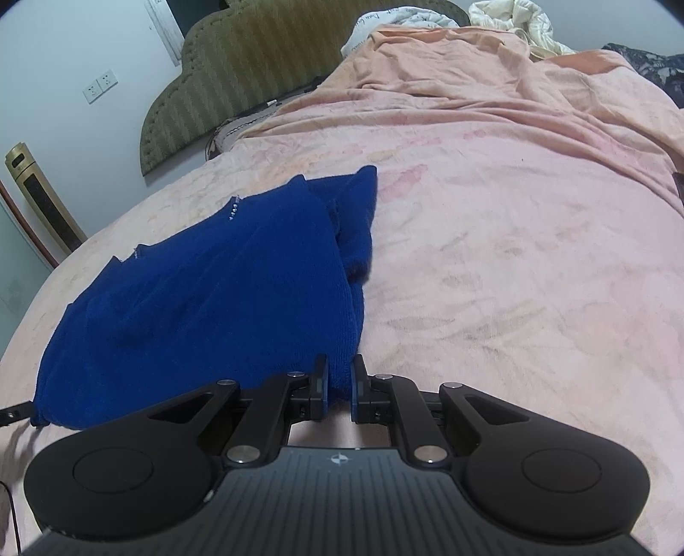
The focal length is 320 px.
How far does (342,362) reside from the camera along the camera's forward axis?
5.92 inches

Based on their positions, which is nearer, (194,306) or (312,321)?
(312,321)

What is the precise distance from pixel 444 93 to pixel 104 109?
153.8cm

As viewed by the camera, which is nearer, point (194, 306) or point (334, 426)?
point (334, 426)

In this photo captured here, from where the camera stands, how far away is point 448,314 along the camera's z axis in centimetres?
17.9

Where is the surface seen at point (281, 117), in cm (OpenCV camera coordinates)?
(-12.2, -36.5, 60.5)

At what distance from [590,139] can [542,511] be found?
34.9 cm

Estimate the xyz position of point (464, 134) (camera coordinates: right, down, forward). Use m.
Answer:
(0.144, -0.177, 0.314)

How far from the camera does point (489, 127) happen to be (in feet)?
0.977

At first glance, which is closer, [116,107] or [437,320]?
[437,320]

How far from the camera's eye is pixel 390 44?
568 millimetres

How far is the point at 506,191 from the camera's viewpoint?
0.761 ft

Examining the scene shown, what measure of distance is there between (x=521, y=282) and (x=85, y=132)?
177.3 centimetres

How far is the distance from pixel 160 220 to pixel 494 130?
1.786 feet

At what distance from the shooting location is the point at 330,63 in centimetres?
131.9

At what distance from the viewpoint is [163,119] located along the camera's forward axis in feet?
3.855

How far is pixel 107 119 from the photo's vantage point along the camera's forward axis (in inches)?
42.01

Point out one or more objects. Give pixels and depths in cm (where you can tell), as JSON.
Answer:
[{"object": "gold tower appliance", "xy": [38, 200]}, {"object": "orange sheet", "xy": [491, 72], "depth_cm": 41.9}]
